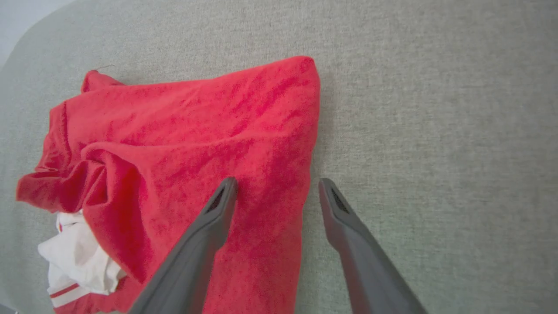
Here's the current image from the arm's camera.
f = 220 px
- less depth (the point at 453,171 vs the point at 77,270): The point at 453,171.
- distance from camera to the point at 187,146: 12.7 centimeters.
- distance from camera to the point at 261,184: 11.2 centimeters.
- the point at 70,187 distance to camera: 15.1 centimeters.
- proximity winner the point at 113,34 vs the point at 343,160: The point at 343,160.
- the point at 113,34 ↔ the point at 77,270 distance: 24.9 centimeters.
